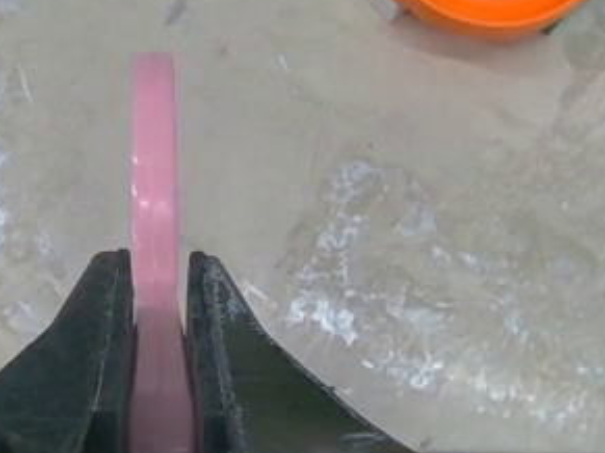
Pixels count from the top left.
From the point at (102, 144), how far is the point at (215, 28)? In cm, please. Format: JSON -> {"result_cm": 7.2}
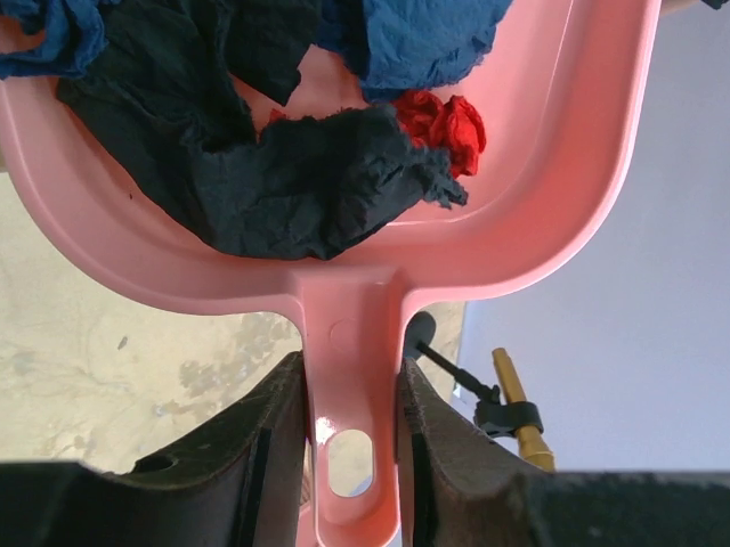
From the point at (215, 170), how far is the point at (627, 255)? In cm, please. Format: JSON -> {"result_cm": 69.6}
